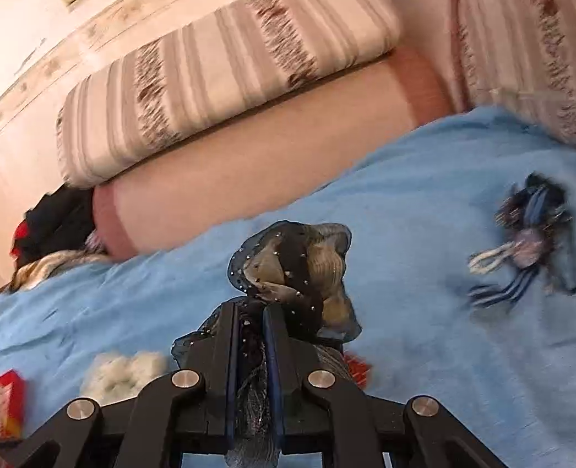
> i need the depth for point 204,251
~548 mm
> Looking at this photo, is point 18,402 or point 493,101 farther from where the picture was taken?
point 493,101
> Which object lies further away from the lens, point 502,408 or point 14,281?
point 14,281
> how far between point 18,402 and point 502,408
~563 mm
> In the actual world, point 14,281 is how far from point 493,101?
~1185 mm
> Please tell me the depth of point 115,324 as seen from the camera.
~438 mm
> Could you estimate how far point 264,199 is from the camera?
~629 mm
